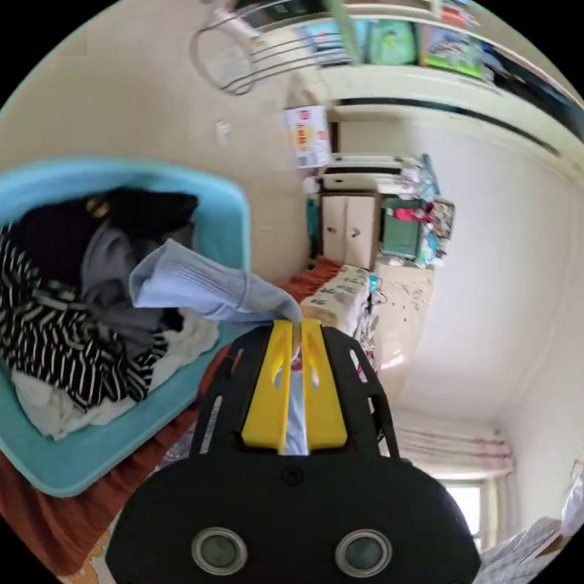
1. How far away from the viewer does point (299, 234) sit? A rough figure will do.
From the lens, point (299, 234) is about 1.3 metres away.
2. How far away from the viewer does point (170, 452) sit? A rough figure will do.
From the lens, point (170, 452) is about 0.2 metres away.
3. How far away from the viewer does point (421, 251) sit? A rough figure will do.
From the lens, point (421, 251) is about 1.3 metres away.
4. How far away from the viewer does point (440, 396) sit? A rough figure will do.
From the lens, point (440, 396) is about 1.9 metres away.
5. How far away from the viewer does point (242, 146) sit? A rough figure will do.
From the lens, point (242, 146) is about 0.7 metres away.
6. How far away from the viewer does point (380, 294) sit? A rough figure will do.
From the lens, point (380, 294) is about 1.5 metres away.
